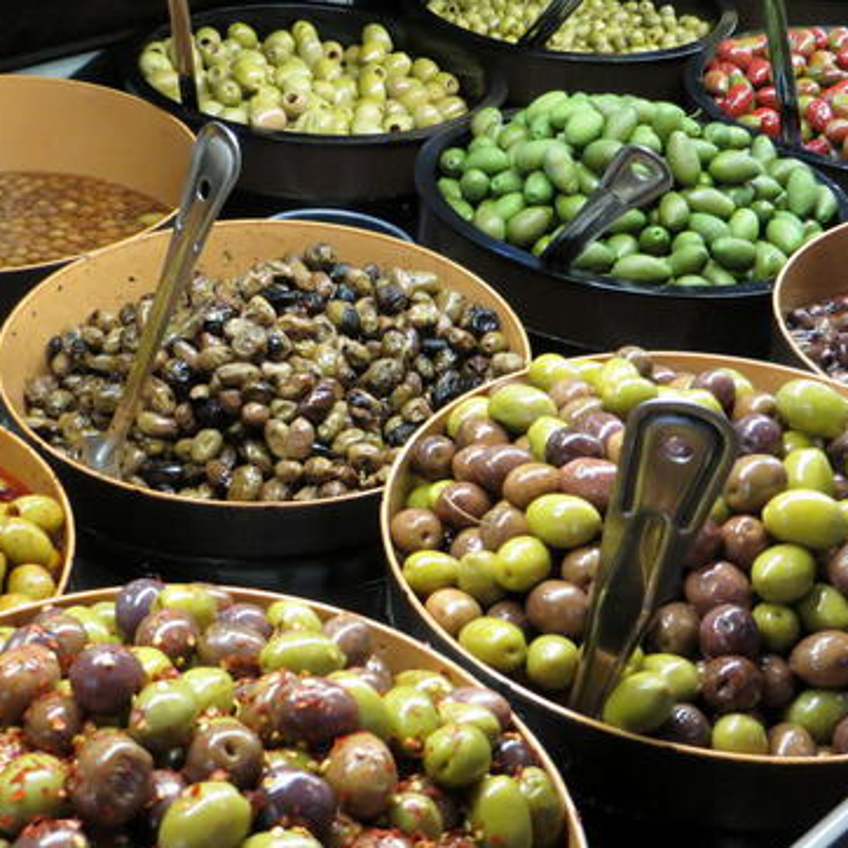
**Work out how far the black ceramic bowl located at x=593, y=296 is from the bowl of yellow-green olive located at x=322, y=92. [centimetres] Return JSON.**
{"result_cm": 34.2}

**Work out how far point x=12, y=48 is from point x=429, y=148. [centimetres] Return JSON.**
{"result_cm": 30.1}

**Work out how far point x=29, y=739 is from point x=197, y=420. [centimetres] Return JSON.**
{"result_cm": 31.0}

